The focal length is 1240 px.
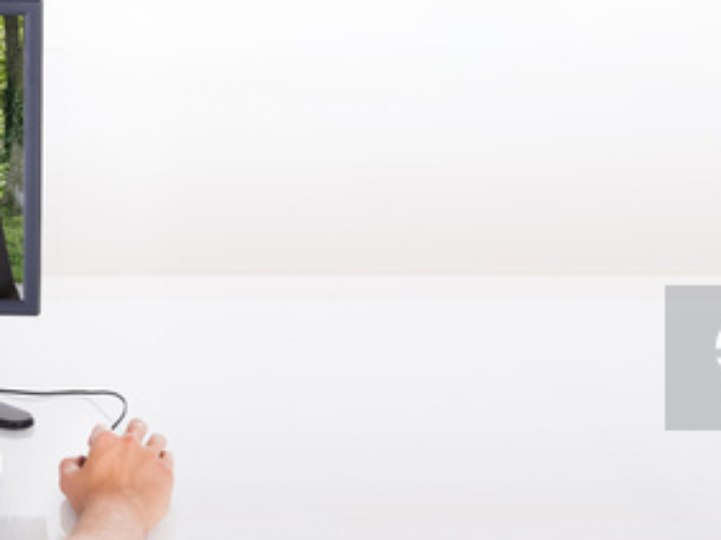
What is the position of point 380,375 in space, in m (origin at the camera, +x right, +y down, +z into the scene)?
(0.02, 0.13, 1.48)

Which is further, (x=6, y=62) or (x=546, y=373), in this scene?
(x=546, y=373)

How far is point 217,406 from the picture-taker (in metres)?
1.36

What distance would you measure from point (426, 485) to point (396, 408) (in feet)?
0.68

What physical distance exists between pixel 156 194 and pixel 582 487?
2907 mm

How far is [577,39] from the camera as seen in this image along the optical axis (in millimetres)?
3968

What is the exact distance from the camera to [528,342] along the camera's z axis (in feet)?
5.32

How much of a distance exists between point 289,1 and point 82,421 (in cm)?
270

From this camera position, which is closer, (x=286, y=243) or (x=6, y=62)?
(x=6, y=62)

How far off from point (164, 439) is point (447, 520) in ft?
0.96

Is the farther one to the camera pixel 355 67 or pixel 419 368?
pixel 355 67

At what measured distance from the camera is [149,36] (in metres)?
3.74

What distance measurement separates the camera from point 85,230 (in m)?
3.90

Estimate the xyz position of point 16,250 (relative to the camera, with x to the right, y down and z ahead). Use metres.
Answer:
(-0.37, -0.02, 1.29)

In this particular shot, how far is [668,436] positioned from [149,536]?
1.89ft

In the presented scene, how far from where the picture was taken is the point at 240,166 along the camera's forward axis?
13.0ft

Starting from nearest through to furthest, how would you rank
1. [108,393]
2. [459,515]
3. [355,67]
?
[459,515] → [108,393] → [355,67]

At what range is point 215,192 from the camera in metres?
3.98

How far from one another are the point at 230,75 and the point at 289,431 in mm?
2721

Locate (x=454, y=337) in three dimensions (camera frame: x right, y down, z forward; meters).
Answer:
(0.12, 0.09, 1.63)

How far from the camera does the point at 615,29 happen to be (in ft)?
13.0

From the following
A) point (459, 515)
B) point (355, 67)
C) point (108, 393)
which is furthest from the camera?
point (355, 67)

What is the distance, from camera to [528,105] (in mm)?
4023
